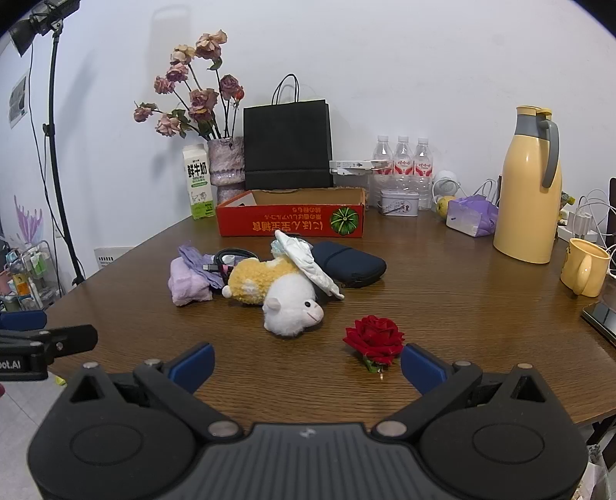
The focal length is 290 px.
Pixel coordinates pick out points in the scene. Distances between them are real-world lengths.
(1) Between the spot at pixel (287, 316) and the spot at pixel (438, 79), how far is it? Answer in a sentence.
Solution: The distance from the spot at pixel (438, 79) to the spot at pixel (287, 316) is 85.7 cm.
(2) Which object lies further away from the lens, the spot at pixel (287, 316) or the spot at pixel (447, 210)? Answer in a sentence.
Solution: For the spot at pixel (287, 316) versus the spot at pixel (447, 210), the deeper object is the spot at pixel (447, 210).
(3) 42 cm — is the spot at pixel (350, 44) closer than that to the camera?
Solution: No
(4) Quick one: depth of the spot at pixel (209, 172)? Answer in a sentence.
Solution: The spot at pixel (209, 172) lies at roughly 79.9 cm from the camera.
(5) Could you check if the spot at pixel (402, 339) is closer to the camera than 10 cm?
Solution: No
